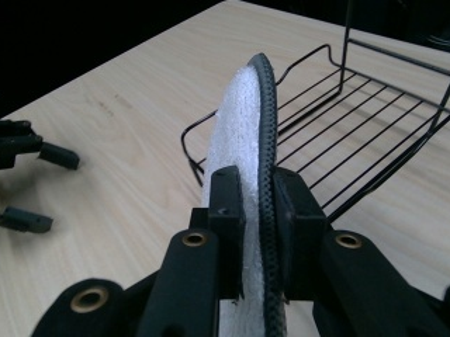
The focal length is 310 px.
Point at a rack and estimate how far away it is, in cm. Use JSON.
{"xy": [356, 124], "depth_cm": 31.2}
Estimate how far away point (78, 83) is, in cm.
49.3
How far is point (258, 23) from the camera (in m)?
0.51
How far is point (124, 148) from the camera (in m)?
0.36
